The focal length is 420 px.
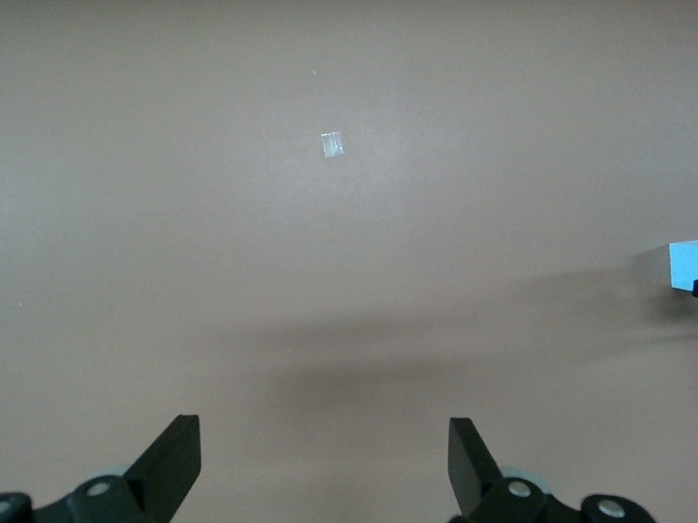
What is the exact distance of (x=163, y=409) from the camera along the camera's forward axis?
0.581m

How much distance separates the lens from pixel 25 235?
1.803 ft

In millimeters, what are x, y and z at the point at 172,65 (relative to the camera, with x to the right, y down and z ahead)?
(-222, -248, 519)

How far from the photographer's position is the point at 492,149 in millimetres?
529

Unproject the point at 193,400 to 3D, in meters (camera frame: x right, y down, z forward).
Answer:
(-0.218, 0.185, 0.579)

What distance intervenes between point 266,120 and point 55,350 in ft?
1.389

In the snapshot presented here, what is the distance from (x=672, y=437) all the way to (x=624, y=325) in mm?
178

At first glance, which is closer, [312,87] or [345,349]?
[312,87]

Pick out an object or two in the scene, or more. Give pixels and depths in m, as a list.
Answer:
- table [324,430]: 0.583 m

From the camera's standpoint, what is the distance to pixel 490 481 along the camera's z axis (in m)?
0.113

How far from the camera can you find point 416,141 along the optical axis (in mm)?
529

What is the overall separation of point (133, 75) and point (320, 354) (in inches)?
16.76

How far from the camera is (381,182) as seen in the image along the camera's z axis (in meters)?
0.536

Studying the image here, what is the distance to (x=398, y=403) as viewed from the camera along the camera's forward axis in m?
0.577

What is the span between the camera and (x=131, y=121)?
0.528 metres

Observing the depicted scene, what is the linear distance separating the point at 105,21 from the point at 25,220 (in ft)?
0.895

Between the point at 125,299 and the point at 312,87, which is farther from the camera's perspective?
the point at 125,299

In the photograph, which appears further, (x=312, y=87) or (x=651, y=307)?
(x=651, y=307)
